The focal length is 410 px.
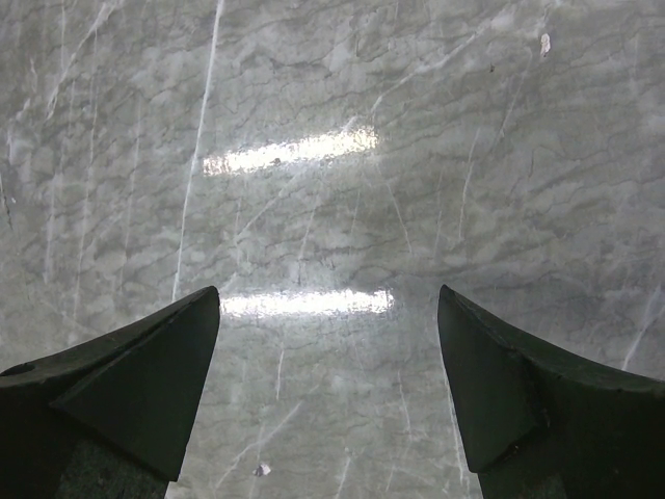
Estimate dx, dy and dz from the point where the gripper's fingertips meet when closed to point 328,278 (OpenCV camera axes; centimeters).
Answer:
(-0.1, -0.3, 6.1)

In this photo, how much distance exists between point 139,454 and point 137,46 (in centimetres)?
21.7

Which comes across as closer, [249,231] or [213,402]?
[249,231]

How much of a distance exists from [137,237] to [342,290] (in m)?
0.132

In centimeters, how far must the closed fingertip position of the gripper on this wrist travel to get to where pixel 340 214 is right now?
6.4

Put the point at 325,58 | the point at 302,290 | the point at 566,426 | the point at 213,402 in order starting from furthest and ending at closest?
the point at 213,402, the point at 302,290, the point at 325,58, the point at 566,426

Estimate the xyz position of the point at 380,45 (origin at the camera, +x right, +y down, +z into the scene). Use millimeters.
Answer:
(18, -91, 183)

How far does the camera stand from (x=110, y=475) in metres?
0.081

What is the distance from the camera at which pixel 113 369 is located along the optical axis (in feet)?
0.266

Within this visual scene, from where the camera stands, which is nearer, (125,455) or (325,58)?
(125,455)

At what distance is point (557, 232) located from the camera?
0.173 m

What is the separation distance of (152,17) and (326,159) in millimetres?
127

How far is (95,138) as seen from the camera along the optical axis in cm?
24.4

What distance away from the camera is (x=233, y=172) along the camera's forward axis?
0.218 metres

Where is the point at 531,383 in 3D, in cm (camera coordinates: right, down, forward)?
(3.5, 2.5, 7.4)

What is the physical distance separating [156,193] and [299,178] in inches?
3.61

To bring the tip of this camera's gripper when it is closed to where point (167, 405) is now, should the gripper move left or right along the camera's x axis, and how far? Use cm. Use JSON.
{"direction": "left", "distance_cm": 4.0}

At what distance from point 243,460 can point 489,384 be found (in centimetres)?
20.5

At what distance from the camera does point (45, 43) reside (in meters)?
0.245

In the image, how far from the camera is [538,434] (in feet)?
0.234

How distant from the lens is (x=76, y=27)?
0.236m

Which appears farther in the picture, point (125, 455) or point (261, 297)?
point (261, 297)

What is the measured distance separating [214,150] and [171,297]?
0.093 meters

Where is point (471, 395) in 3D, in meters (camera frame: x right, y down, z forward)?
(0.035, 0.040, 0.109)

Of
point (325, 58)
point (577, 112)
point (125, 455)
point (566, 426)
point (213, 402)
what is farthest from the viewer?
point (213, 402)

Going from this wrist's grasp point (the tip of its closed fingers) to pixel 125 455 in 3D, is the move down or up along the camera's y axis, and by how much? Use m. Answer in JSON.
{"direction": "down", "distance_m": 0.026}

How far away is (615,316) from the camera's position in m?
0.171
